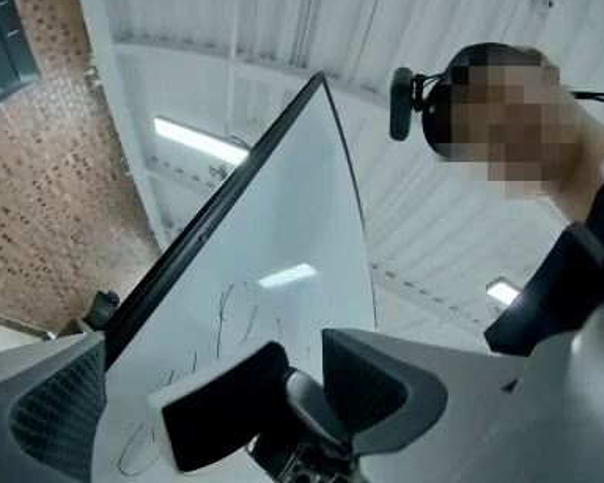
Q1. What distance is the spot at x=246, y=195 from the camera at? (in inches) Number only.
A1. 9.5

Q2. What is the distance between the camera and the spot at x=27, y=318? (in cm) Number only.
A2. 154.1

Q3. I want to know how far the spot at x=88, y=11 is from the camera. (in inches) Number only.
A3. 34.8

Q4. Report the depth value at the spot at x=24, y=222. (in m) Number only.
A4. 1.206

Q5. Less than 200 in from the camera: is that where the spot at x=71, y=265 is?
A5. yes

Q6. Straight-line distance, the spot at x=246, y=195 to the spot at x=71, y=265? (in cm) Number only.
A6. 313.0

